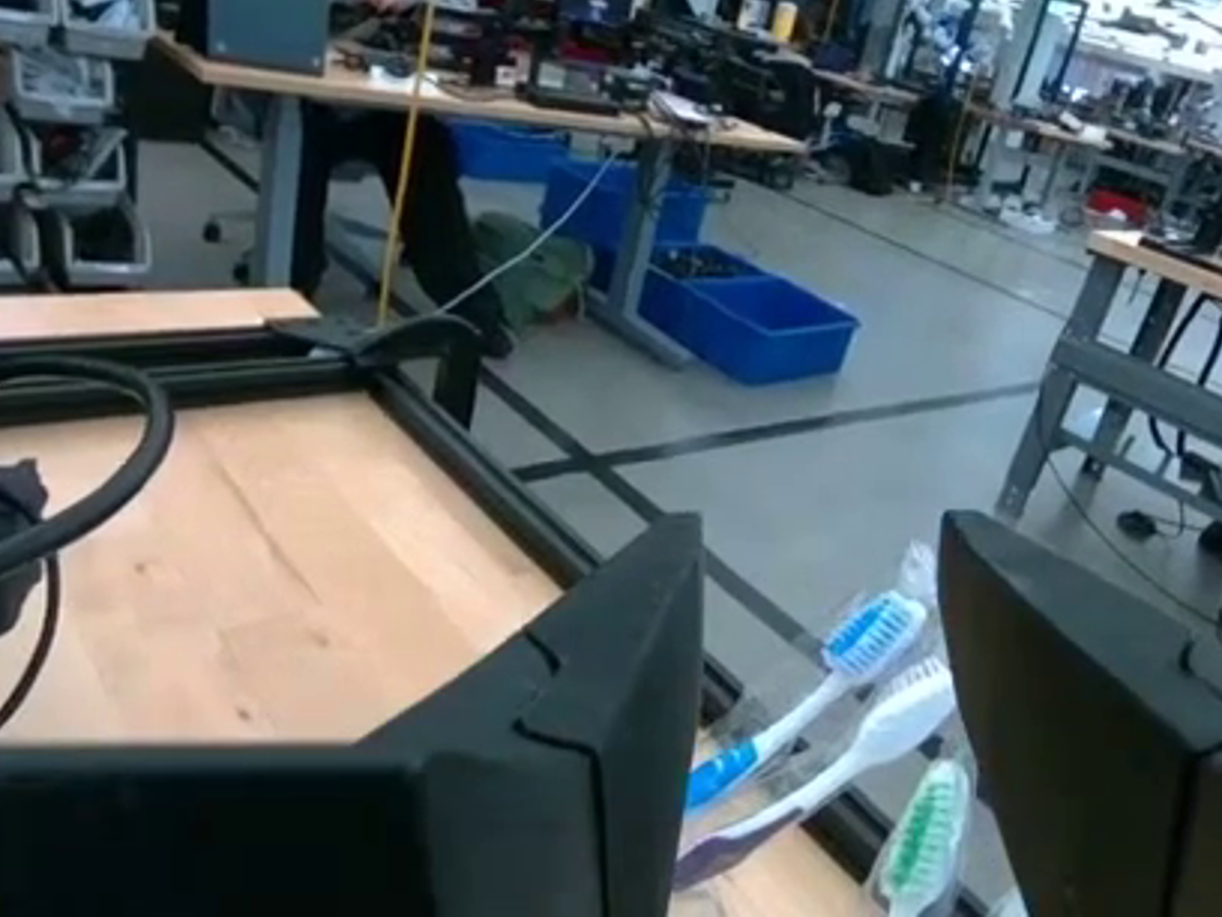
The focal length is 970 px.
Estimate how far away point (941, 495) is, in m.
2.723
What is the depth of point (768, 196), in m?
5.322
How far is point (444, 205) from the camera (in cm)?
264.7
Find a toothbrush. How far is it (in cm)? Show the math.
Position in the image: (873, 636)
Edge pixels: (700, 811), (910, 601)
Size in pixels = sqrt((910 - 700)^2 + (811 - 601)^2) = 297 px
Actual size ≈ 8.3 cm
Depth = focal length * actual size / size in pixels = 970 * 8.3 / 297 = 27.1 cm
